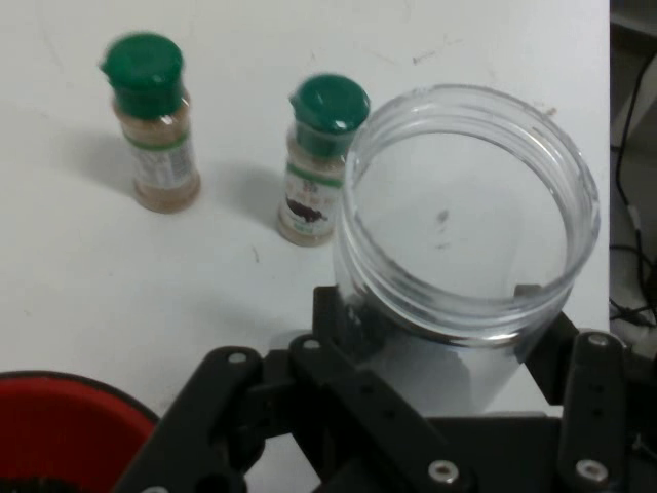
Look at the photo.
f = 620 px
What's the camera's distance to the spot at x=151, y=456? 10.4 cm
Can you see whether the spot at x=154, y=386 or the spot at x=604, y=150 is farther from the camera? the spot at x=604, y=150
Estimate the distance that separates the spot at x=283, y=51 and the spot at x=169, y=159. 16.1 cm
i need the depth for the spot at x=283, y=51 45.1 cm
How much distance separates the camera from the spot at x=60, y=378? 25.3 cm
Is distance camera to the spot at x=169, y=159 smaller than 20 cm? Reply YES or NO. NO
